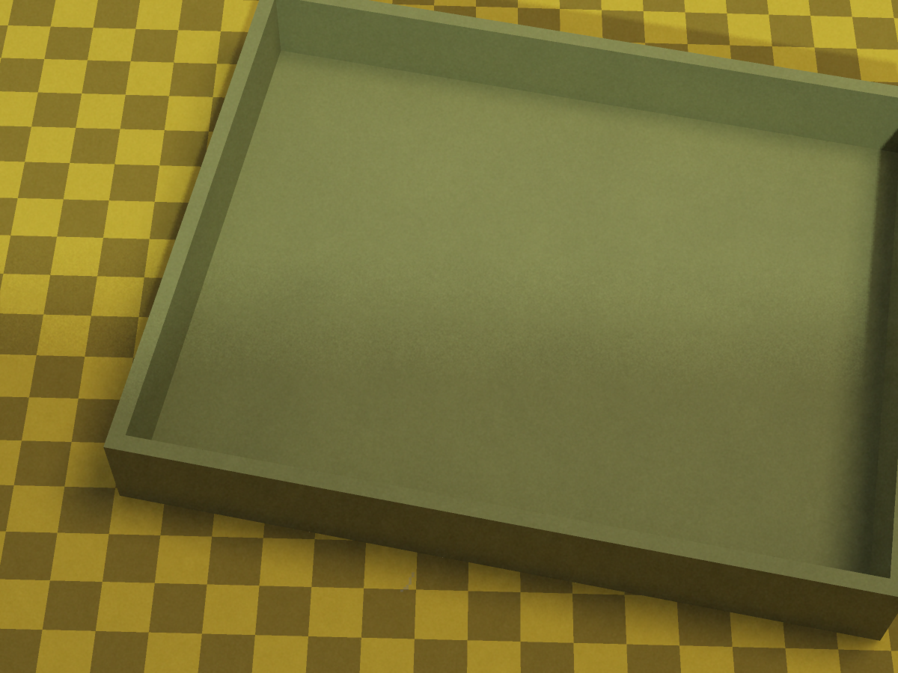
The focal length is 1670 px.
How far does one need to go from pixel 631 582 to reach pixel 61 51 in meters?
0.229

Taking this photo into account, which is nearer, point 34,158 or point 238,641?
point 238,641

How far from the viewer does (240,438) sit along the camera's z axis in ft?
1.369

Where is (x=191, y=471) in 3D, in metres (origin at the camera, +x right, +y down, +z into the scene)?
(-0.060, 0.032, 0.392)

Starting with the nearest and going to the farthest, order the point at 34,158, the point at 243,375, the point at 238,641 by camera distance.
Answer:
the point at 238,641, the point at 243,375, the point at 34,158

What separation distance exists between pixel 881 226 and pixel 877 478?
0.256 ft

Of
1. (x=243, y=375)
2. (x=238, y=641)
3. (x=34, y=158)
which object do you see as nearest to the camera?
(x=238, y=641)

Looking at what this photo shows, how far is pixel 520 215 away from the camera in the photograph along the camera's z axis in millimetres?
455

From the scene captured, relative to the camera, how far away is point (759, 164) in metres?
0.466

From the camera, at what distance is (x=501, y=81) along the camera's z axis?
476 millimetres

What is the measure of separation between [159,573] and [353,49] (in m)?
0.164

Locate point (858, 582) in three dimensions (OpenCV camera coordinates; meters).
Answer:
(0.092, 0.055, 0.376)

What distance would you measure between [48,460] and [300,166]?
108 mm

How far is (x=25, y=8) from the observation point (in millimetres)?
495

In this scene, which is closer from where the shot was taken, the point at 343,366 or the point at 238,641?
the point at 238,641

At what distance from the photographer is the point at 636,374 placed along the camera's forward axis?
42.9 centimetres

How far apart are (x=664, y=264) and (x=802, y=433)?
0.060 m

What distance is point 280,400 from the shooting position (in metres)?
0.423

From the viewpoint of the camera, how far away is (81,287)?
17.46 inches

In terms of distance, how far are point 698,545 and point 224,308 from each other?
14.0 cm

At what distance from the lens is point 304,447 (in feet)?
1.365

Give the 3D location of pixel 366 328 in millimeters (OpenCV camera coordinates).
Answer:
(-22, -2, 435)

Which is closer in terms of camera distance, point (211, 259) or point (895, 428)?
point (895, 428)
